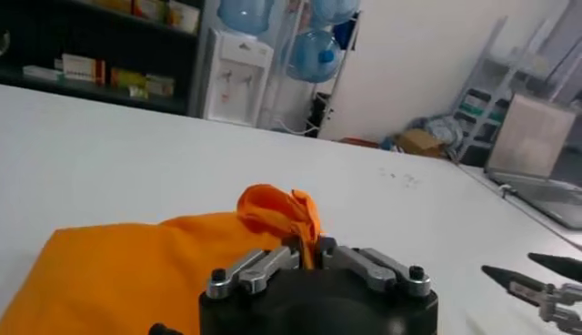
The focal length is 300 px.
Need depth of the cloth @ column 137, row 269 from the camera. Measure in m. Around 0.249 m.
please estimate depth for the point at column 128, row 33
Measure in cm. Estimated at 154.3 cm.
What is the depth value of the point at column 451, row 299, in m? About 0.379 m.
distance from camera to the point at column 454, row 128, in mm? 2415 mm from the camera.
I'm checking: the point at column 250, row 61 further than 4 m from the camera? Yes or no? No.
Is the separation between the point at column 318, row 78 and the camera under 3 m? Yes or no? Yes.
